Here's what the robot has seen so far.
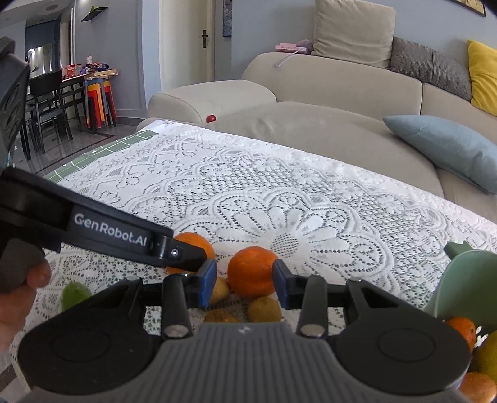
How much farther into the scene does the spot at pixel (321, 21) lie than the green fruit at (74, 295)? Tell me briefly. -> Looks like 29.7 inches.
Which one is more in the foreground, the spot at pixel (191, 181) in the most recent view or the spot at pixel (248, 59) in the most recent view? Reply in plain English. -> Looks like the spot at pixel (191, 181) in the most recent view.
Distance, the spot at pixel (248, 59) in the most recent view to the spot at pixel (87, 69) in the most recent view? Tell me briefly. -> Just about 79.2 inches.
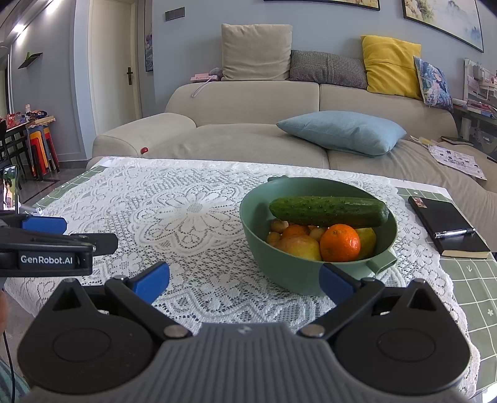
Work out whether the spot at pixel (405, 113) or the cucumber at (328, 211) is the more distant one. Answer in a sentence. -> The spot at pixel (405, 113) is further away.
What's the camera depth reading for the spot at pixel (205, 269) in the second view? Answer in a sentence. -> The camera is 11.9 inches from the spot at pixel (205, 269) in the second view.
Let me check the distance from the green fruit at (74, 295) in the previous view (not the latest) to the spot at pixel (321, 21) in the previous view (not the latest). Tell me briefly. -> Approximately 56.0 inches.
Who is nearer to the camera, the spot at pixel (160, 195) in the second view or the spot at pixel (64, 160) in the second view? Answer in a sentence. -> The spot at pixel (160, 195) in the second view is in front.
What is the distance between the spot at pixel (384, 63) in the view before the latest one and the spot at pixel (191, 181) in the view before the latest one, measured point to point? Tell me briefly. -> Roughly 46.6 inches in a straight line.
